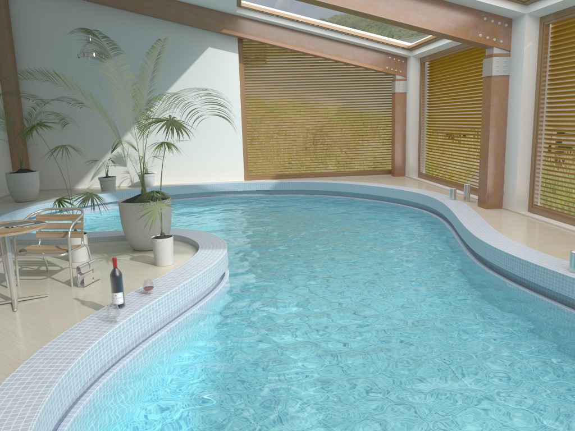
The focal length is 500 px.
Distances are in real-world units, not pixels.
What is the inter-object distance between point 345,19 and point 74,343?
1791cm

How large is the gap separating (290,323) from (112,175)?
9665mm

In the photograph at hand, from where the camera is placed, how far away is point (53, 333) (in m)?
3.95

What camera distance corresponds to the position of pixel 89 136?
12649 mm

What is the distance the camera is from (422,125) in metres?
12.7

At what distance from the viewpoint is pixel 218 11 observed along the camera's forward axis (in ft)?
39.7

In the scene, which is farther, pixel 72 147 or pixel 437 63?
pixel 437 63

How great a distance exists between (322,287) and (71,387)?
9.78 ft

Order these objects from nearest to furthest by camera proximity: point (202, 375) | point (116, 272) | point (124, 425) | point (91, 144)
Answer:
1. point (124, 425)
2. point (202, 375)
3. point (116, 272)
4. point (91, 144)

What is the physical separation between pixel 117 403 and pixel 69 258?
2111 millimetres

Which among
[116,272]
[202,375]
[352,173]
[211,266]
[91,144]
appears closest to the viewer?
[202,375]

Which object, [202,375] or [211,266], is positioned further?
[211,266]

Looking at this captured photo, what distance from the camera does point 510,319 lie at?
4.58 meters

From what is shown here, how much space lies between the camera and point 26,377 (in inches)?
122

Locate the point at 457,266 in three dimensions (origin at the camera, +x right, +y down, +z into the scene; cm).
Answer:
(211, 64, 618)

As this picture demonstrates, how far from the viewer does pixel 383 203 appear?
1075 cm

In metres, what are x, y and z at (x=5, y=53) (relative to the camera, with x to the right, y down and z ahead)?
(-6.67, -3.85, 11.80)

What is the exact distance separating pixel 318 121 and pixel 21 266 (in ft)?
30.5

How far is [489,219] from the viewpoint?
25.0 feet

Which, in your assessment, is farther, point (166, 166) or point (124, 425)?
point (166, 166)

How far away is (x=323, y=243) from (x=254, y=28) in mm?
7023

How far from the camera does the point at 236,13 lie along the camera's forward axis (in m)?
12.0

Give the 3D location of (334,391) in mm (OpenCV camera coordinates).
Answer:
(326, 1222, 3458)
